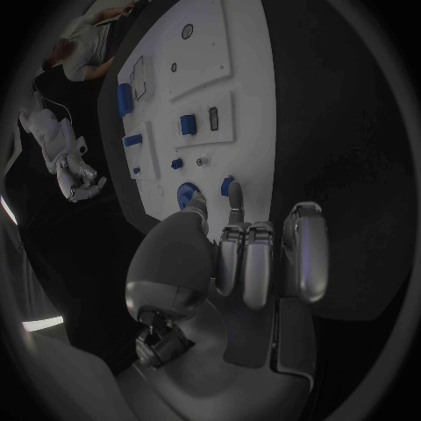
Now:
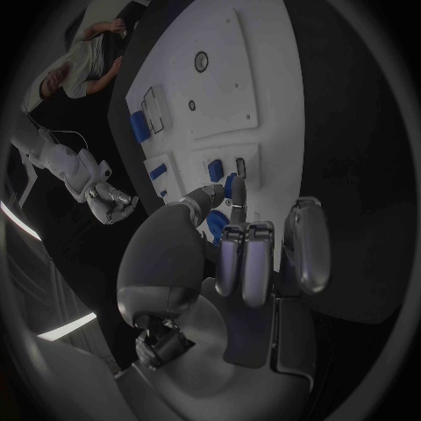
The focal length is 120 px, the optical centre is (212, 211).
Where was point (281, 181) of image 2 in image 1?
[255, 128]
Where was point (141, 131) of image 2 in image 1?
[125, 103]
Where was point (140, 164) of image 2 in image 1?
[120, 145]
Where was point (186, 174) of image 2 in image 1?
[160, 143]
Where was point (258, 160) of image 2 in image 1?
[230, 105]
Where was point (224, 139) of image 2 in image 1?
[199, 95]
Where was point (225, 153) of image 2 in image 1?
[199, 105]
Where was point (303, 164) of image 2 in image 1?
[276, 107]
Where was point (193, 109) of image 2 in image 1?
[174, 70]
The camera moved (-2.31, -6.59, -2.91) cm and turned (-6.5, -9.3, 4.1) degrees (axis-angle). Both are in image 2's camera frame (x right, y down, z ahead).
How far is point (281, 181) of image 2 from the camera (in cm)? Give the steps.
Match in image 1: (255, 128)
Lens distortion: too large to triangulate
Estimated depth ≈ 13.5 cm
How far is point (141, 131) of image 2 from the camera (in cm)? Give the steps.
Match in image 1: (125, 103)
Lens distortion: too large to triangulate
Estimated depth ≈ 23.0 cm
